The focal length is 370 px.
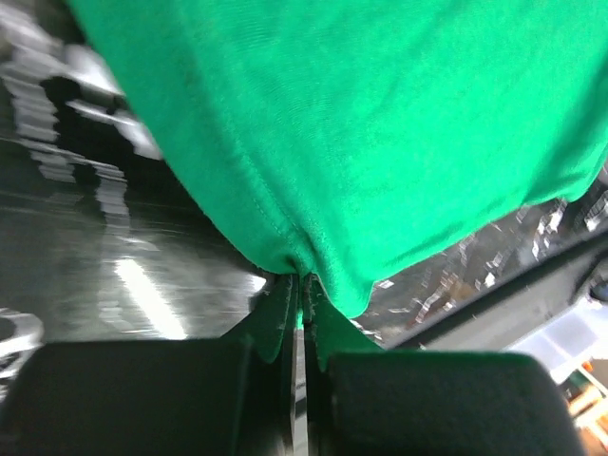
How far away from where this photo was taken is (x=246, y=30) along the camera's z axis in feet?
0.284

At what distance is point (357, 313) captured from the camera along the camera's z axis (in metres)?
0.179

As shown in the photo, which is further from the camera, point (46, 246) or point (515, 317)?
point (515, 317)

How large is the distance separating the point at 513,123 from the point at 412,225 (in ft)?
0.201

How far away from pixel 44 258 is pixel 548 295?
1.276 feet

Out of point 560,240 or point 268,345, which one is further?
point 560,240

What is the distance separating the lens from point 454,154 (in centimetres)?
15.2

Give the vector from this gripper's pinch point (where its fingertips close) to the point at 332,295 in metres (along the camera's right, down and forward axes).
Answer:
(0.014, 0.008, 0.008)

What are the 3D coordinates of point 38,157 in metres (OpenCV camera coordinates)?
(-0.060, -0.017, 0.082)

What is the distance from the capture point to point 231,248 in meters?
0.127

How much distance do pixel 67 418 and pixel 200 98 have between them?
0.077m

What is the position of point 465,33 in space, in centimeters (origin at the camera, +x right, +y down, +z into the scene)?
(5.1, -6.3, 11.7)

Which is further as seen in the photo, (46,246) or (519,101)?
(519,101)

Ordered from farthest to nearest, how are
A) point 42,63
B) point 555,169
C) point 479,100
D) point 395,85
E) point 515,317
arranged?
point 515,317 → point 555,169 → point 479,100 → point 395,85 → point 42,63

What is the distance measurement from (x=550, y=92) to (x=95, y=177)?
0.584 feet

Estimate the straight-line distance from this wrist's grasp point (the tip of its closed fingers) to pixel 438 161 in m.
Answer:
0.074

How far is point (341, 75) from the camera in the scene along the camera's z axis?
4.14 inches

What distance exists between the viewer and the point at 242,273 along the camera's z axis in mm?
137

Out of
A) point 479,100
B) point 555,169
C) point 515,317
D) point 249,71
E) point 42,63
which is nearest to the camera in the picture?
point 42,63

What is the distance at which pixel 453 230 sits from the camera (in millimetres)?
186

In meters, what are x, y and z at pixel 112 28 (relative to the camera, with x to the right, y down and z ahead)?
(-0.039, -0.041, 0.074)

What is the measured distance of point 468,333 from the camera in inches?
11.72

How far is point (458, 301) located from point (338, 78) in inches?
7.93

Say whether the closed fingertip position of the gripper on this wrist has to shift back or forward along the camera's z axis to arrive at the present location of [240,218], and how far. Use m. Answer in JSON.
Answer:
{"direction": "back", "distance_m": 0.032}

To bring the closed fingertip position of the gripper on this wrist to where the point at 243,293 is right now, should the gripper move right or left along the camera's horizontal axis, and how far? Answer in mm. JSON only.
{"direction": "left", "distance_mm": 22}

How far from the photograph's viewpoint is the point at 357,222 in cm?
14.9

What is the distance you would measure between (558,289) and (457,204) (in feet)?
0.787
